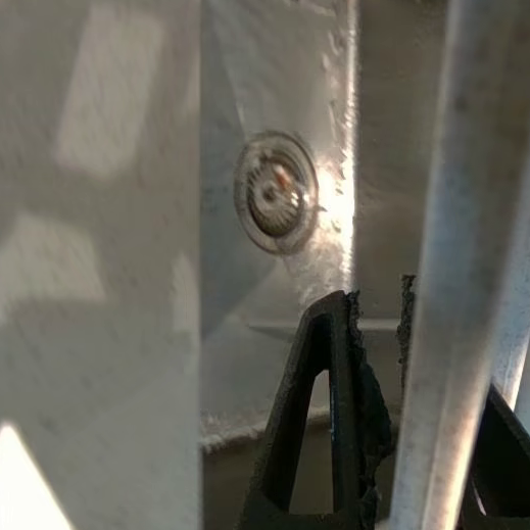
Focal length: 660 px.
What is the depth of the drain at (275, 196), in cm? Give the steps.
Real span ≈ 11.5 cm
Endpoints: (275, 132), (275, 252)
Span in the image = 252 − 132 = 120 px
Distance = focal length × real span / span in the image = 660 × 11.5 / 120 = 63.2 cm
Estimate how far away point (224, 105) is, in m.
0.580
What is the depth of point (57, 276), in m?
0.245
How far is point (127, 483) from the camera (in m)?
0.275
